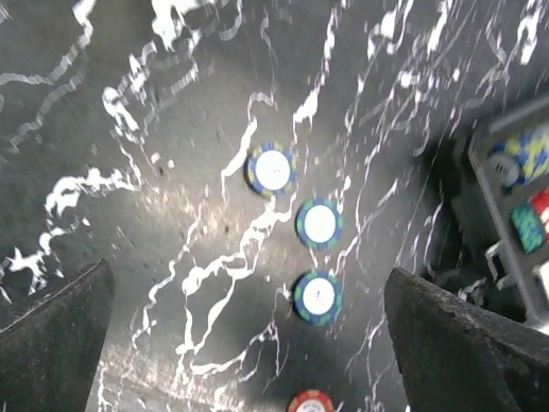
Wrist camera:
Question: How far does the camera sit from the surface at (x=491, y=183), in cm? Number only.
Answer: 36.7

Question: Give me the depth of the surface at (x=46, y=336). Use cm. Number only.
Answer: 10.0

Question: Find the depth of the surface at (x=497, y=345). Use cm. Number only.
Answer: 8.5

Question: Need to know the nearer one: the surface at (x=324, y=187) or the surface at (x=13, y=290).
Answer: surface at (x=13, y=290)

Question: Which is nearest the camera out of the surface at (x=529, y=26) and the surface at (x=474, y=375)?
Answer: surface at (x=474, y=375)

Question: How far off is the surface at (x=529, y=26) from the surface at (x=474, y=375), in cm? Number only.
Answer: 47.6

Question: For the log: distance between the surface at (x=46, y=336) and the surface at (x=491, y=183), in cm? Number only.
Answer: 35.0

